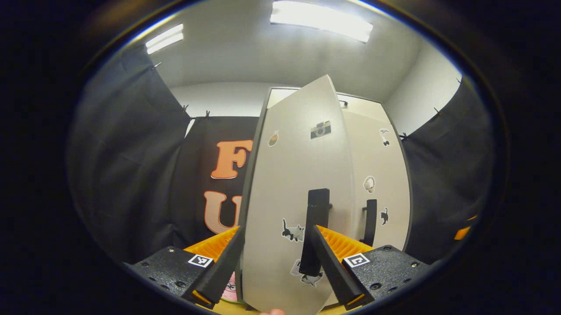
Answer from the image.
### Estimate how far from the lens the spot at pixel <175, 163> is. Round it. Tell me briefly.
About 0.76 m.

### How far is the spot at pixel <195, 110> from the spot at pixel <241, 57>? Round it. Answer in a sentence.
It comes to 0.97 m.

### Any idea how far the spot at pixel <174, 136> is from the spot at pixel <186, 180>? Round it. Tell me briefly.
Best guess: 0.36 m.

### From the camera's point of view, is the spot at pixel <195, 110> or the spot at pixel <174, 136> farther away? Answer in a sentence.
The spot at pixel <195, 110> is more distant.

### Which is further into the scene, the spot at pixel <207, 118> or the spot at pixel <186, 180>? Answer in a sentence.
The spot at pixel <207, 118> is farther.

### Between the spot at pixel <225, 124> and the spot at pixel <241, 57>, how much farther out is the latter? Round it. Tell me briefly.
by 0.30 m

